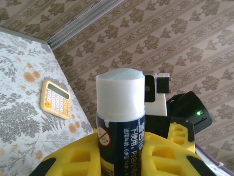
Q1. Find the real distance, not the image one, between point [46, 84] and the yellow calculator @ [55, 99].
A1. roughly 6.4 centimetres

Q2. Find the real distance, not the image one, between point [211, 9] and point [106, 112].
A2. roughly 73.9 centimetres

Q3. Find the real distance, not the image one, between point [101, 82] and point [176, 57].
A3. roughly 64.5 centimetres

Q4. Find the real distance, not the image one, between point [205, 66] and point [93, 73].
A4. roughly 51.9 centimetres

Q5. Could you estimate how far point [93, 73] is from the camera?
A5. roughly 72.3 centimetres

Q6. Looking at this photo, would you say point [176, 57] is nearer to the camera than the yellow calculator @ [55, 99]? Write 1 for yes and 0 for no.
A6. 0

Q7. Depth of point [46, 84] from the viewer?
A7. roughly 50.4 centimetres

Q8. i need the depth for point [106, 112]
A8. roughly 6.4 centimetres

